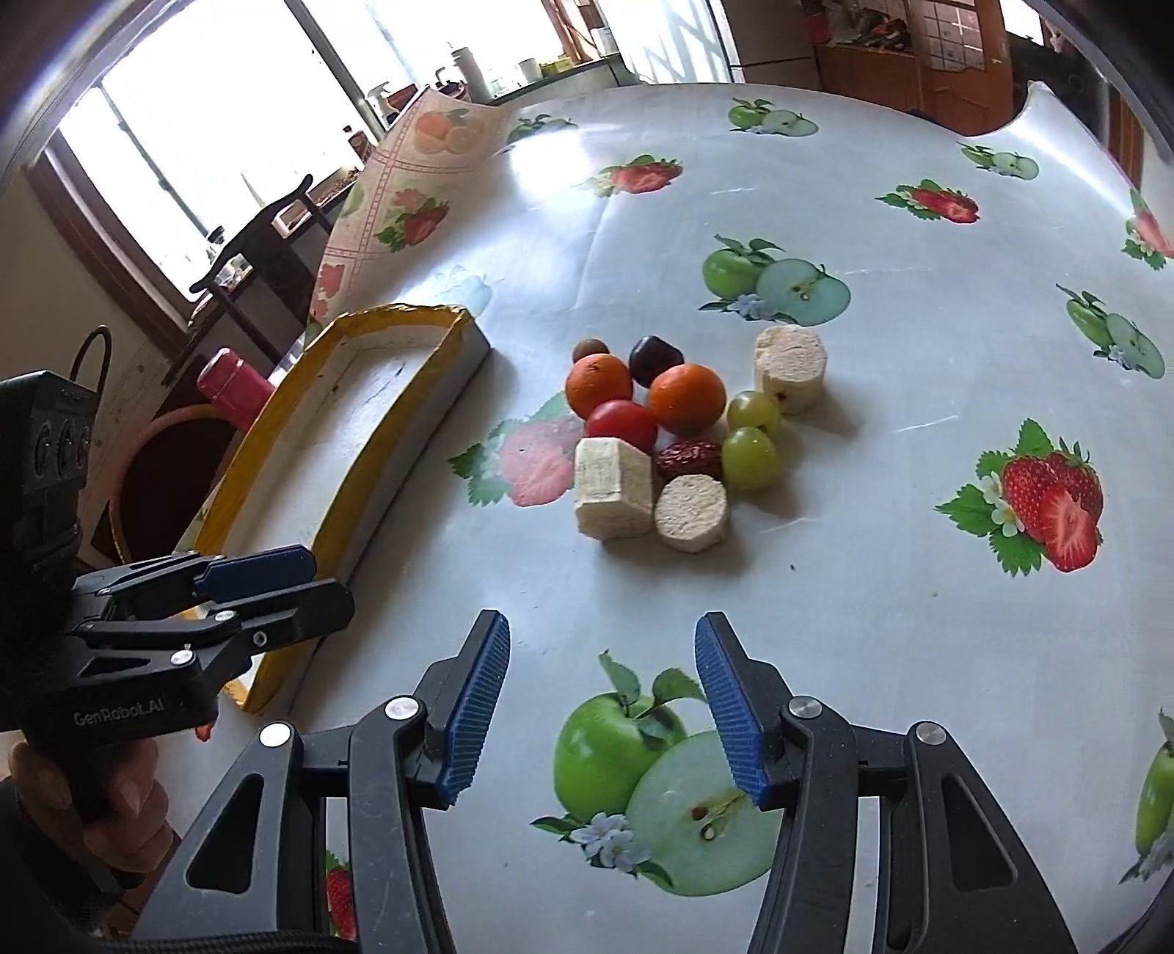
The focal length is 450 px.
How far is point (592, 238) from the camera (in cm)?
29.7
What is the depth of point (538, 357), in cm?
27.8
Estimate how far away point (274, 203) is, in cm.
78.6
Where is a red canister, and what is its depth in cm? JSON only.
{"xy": [238, 392], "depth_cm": 39.7}
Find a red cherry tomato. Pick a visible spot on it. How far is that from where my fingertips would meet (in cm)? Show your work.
Where the fingertips would meet: pixel (602, 630), depth ≈ 12.9 cm
Red cherry tomato: pixel (629, 422), depth ≈ 20.0 cm
Ahead = object depth − fingertip depth = 20.0 − 12.9 = 7.1 cm
Right of the fingertips ≈ 1.3 cm
Down from the fingertips ≈ -7.4 cm
Total distance = √(ahead² + right² + down²) = √(7.1² + 1.3² + (-7.4)²) = 10.3 cm
